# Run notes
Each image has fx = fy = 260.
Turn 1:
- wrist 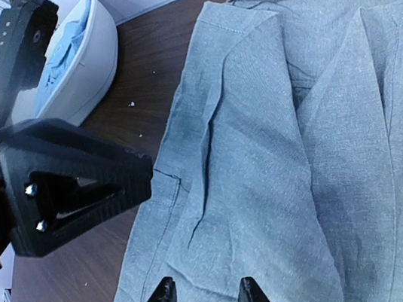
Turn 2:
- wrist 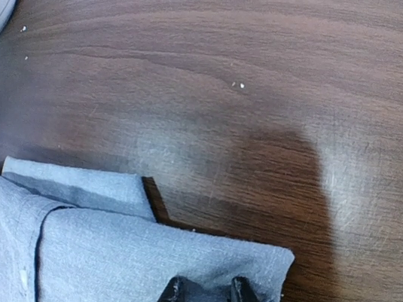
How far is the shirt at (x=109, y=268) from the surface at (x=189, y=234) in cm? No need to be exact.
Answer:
4 cm
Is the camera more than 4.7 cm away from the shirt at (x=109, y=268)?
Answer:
yes
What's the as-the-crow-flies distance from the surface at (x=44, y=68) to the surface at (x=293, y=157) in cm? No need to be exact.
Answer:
19 cm
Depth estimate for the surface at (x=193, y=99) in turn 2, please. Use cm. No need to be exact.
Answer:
12 cm
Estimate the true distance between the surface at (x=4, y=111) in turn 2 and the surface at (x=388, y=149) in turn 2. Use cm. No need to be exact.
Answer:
29 cm
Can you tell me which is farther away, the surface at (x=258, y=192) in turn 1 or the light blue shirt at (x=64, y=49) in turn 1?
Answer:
the light blue shirt at (x=64, y=49) in turn 1
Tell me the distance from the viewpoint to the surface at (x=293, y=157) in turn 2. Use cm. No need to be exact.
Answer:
10 cm
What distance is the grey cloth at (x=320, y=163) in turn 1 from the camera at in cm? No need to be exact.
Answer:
14 cm
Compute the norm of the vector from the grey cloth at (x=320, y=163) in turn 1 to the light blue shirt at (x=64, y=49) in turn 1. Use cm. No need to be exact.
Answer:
47 cm
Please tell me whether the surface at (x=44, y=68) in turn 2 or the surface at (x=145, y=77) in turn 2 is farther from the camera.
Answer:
the surface at (x=44, y=68) in turn 2
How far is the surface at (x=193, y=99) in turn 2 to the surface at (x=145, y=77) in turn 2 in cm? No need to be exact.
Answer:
3 cm
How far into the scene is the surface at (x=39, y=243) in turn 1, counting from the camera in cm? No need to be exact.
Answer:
11 cm
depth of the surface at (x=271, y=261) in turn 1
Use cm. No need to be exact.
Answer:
13 cm
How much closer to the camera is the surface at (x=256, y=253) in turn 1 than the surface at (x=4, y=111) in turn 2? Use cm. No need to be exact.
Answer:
5 cm
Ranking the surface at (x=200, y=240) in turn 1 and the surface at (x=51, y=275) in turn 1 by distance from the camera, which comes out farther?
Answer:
the surface at (x=51, y=275) in turn 1
